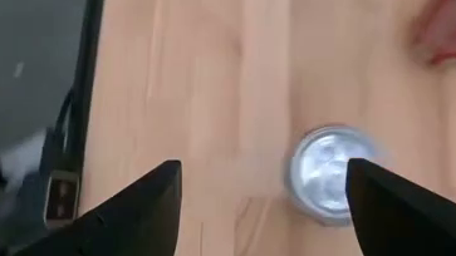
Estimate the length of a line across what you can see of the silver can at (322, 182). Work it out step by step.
Physical size: about 5.8 cm
Opposite edges: (310, 214), (345, 126)
Size in pixels = sqrt((345 - 310)^2 + (214 - 126)^2) = 95 px
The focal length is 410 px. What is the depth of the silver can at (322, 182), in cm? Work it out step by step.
Depth = focal length * physical size / size in pixels = 410 * 5.8 / 95 = 25.0 cm
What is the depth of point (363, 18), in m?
0.389
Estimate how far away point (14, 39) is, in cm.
141.1
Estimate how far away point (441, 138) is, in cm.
35.3
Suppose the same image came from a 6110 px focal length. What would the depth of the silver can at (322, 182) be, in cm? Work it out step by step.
Depth = focal length * physical size / size in pixels = 6110 * 5.8 / 95 = 373.0 cm
